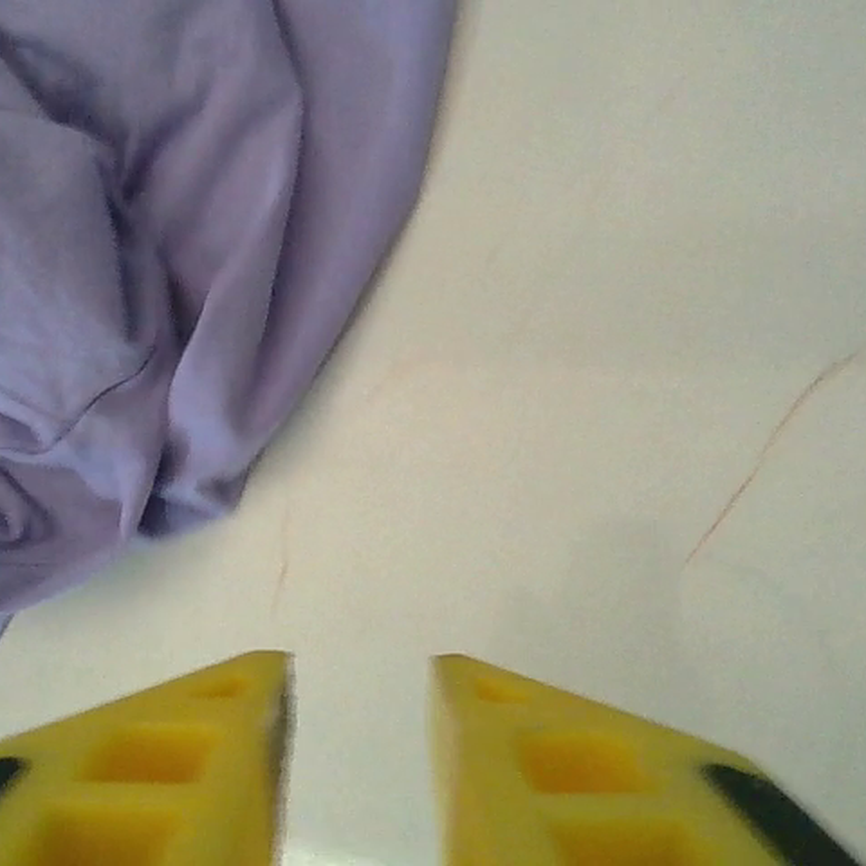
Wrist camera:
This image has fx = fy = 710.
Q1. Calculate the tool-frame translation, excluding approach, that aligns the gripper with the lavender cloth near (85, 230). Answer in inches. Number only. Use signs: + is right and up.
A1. -3.2, 1.2

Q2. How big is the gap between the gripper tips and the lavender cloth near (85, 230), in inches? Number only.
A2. 6.7

